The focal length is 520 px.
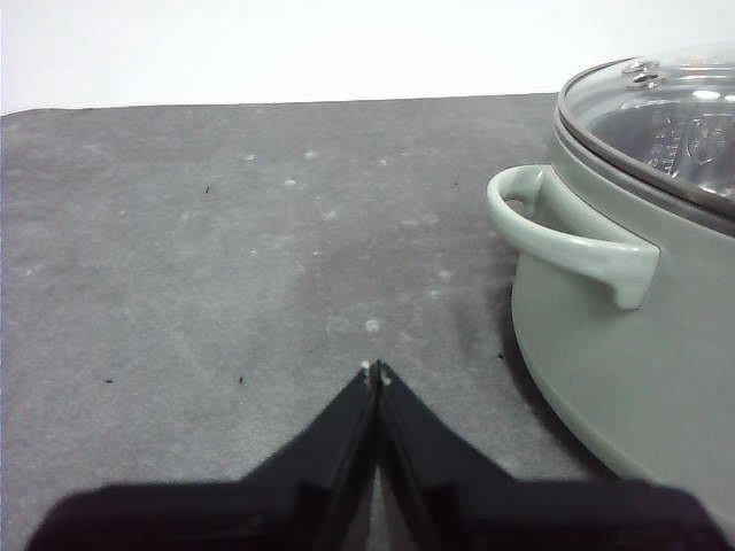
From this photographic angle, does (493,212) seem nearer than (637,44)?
Yes

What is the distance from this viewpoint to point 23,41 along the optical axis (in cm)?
65.0

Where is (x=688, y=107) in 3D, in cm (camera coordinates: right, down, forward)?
(17.3, -9.4, 29.0)

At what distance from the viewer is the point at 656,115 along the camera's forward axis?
0.285m

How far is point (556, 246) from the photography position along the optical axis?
17.2 cm

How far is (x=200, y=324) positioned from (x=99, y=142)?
0.384 meters

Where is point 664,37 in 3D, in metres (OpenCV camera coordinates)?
(0.405, -0.337, 0.735)

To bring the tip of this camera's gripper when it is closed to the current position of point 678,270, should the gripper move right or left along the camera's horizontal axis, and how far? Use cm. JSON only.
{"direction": "right", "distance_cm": 9.4}

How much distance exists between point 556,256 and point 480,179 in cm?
34.3

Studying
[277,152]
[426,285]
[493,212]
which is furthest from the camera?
[277,152]

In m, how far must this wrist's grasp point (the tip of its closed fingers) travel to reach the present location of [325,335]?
0.187

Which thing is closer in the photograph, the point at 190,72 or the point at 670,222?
the point at 670,222

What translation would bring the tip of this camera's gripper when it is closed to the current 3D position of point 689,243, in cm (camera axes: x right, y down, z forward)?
(9.4, -3.7, 2.4)

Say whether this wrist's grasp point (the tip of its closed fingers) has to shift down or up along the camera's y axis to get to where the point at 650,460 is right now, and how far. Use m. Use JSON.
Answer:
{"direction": "down", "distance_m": 0.041}

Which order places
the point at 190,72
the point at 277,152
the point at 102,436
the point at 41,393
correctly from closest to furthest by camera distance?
the point at 102,436 → the point at 41,393 → the point at 277,152 → the point at 190,72

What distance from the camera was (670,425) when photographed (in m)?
0.181

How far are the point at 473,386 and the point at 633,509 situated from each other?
23.3 centimetres

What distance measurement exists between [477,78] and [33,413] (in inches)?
26.23

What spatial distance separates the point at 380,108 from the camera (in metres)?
0.690

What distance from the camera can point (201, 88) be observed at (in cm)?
70.2

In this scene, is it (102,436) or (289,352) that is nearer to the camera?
(102,436)

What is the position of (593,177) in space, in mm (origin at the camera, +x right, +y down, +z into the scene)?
(79, -36, 190)

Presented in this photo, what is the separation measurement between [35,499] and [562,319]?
0.791ft

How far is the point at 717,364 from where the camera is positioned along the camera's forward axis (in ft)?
0.526

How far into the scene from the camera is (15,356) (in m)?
0.305

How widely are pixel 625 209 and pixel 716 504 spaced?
0.104 meters

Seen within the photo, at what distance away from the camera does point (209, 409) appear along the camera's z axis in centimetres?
27.0
